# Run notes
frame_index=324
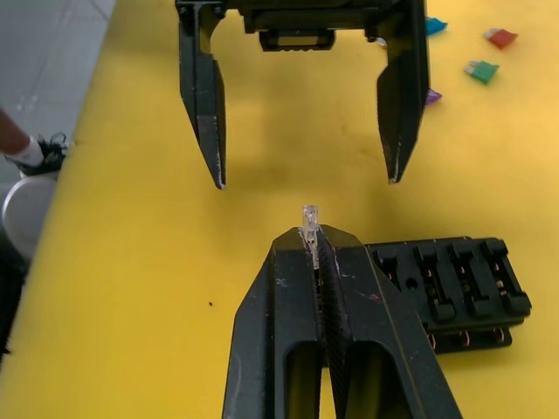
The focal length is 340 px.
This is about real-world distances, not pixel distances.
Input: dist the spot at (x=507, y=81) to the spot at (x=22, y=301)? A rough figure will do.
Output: 313 millimeters
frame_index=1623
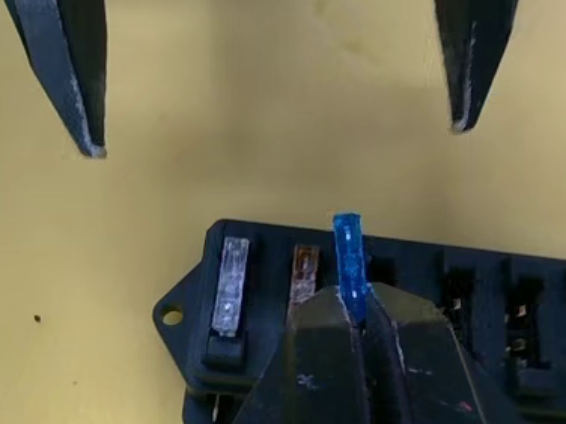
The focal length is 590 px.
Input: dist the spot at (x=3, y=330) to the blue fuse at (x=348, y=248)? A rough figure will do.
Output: 81 millimeters
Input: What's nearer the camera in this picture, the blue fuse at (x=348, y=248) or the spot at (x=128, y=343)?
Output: the blue fuse at (x=348, y=248)
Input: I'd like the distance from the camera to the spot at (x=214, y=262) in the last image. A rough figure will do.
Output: 123 millimeters
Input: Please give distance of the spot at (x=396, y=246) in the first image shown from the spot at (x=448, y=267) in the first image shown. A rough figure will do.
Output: 22 millimeters
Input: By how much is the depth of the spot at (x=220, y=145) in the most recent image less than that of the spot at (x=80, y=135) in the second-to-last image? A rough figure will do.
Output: 38 millimeters
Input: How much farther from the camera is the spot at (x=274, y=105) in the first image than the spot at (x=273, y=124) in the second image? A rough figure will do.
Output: 49 millimeters
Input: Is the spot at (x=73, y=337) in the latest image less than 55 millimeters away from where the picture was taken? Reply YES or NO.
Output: NO
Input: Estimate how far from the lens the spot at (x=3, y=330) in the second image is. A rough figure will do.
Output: 131 millimeters
